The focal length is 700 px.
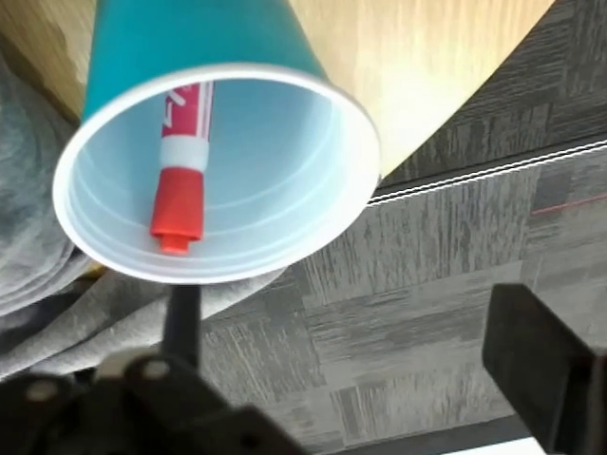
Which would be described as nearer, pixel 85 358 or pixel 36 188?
pixel 36 188

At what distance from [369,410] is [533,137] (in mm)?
1511

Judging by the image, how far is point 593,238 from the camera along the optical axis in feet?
6.378

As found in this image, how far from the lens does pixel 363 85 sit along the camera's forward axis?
336 millimetres

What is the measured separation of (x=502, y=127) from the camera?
4.941 ft

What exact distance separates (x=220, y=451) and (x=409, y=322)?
2.118 m

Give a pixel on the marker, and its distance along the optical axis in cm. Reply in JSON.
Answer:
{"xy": [179, 177], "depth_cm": 23.0}

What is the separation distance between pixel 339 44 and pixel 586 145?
142.4 centimetres

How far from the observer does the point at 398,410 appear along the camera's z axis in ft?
9.153

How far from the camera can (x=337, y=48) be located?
0.315 metres

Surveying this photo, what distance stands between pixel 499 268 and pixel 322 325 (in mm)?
519

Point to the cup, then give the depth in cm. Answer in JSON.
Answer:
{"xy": [186, 6], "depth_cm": 19.0}

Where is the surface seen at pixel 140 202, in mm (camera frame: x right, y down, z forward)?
(-57, -9, 237)

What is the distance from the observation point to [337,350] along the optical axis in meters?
2.265

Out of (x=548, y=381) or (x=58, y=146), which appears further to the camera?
(x=58, y=146)

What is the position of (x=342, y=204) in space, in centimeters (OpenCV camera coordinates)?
(1.2, -0.7, 22.5)

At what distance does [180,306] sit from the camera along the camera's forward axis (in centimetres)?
14.4

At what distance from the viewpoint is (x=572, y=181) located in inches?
67.43

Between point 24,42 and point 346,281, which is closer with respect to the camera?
point 24,42
